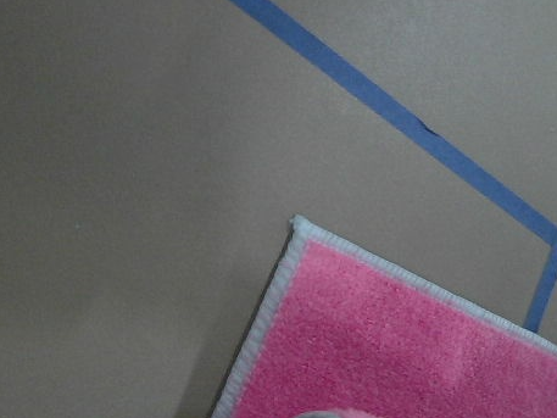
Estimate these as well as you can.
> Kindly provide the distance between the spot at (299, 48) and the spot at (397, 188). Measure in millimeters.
about 69 millimeters
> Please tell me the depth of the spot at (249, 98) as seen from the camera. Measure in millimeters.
about 207 millimeters
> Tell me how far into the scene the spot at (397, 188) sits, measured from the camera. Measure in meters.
about 0.230 meters
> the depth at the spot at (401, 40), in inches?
about 9.2 inches
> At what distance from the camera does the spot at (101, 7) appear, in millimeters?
about 189 millimeters
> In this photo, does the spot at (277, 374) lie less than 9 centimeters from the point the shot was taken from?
no
